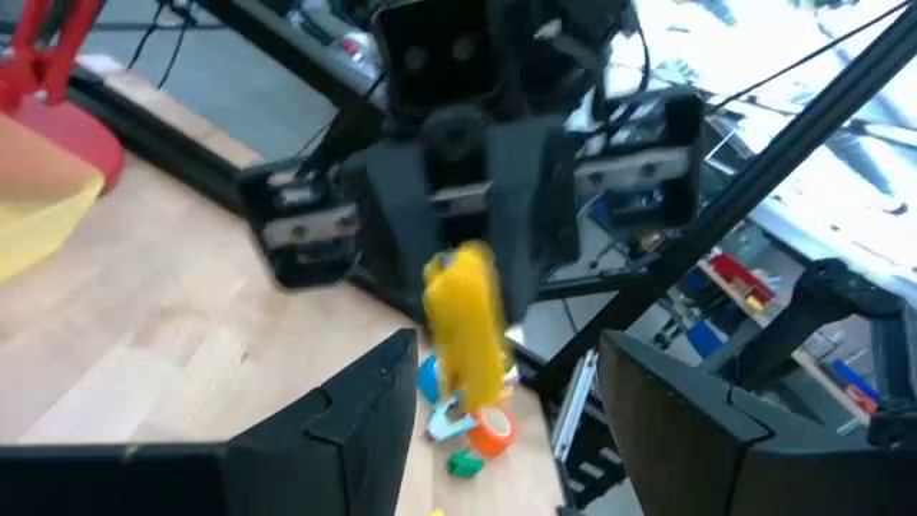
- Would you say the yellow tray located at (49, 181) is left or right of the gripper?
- I'd say left.
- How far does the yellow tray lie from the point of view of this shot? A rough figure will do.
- 350 mm from the camera.
